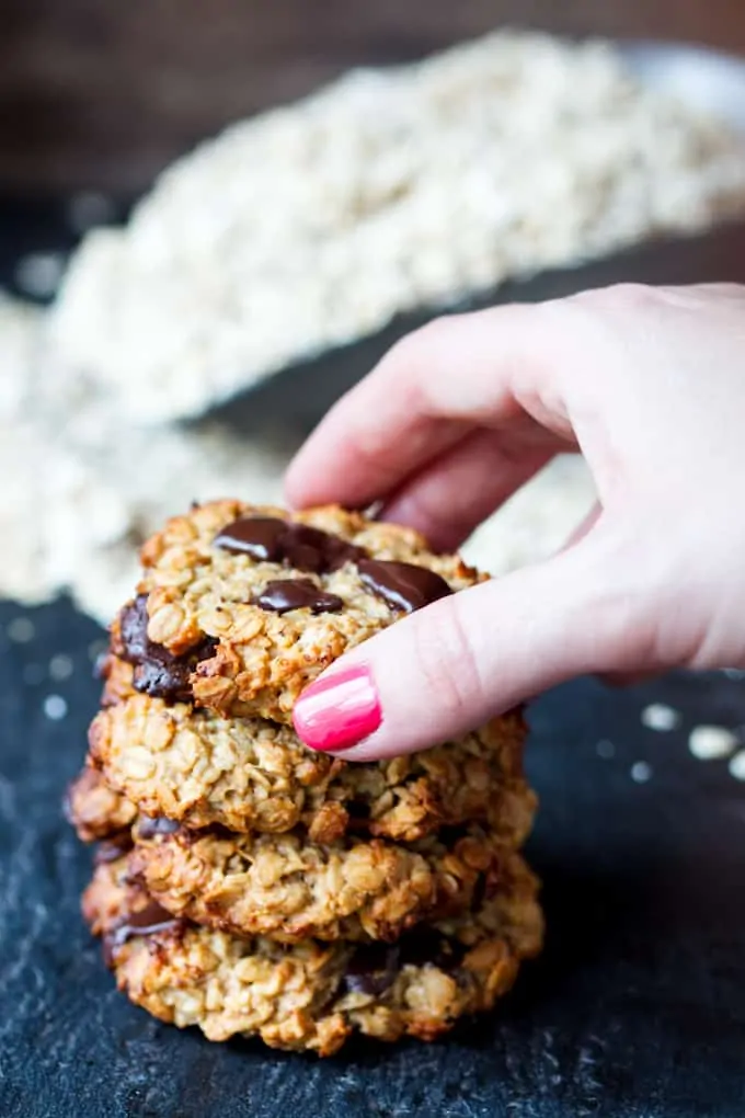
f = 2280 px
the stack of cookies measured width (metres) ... 0.076
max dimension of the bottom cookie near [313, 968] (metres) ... 0.072
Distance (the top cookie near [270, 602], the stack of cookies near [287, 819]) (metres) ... 0.036
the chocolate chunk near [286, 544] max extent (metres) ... 0.025
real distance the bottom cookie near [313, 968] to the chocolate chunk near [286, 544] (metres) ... 0.074
